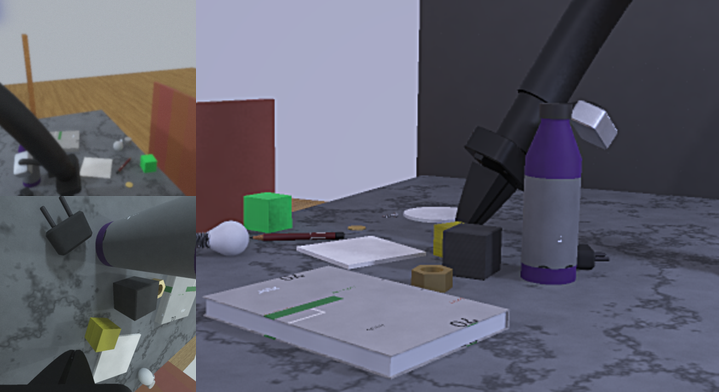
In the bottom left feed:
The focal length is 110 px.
**How far forward, along the gripper's axis, is the tile near <116, 358> from the tips of the jaws? Measure in cm.**
6.6

**Would the bulb remain out ahead of the end effector after it moves 6.7 centimetres forward? (Y/N)**
Y

**Is the tile near <116, 358> left or right of the robot hand?**
right

**In the wrist view, how should the gripper be shifted to sit in line with the bulb? Measure in cm. Count left and down as positive.**
[-15.1, 12.1]

